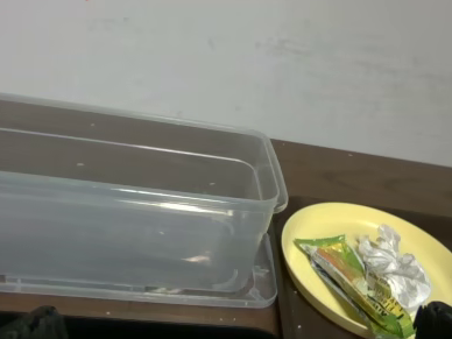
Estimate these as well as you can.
1. For the slowest grab of the plate at 445,270, should the gripper parked at the left or right edge of the picture be used?
Left
2. After flipping this image so top swaps with bottom, is the plate at 445,270 on the right or left?
Right
